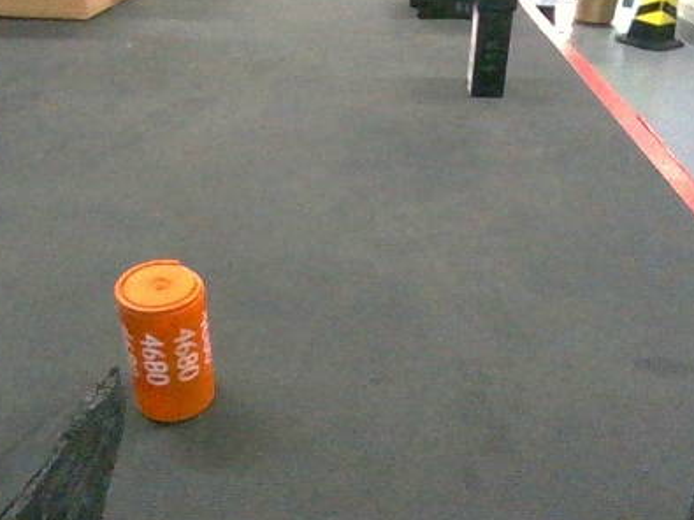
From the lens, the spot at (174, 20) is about 117 centimeters away.
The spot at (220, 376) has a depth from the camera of 43 centimeters.
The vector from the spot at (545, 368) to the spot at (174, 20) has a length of 96 centimeters.
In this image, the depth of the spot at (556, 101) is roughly 89 centimeters.
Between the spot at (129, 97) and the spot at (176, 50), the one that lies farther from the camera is the spot at (176, 50).
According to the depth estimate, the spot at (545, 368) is 45 centimeters from the camera.
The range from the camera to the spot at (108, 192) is 63 centimeters.
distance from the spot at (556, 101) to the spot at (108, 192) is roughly 56 centimeters
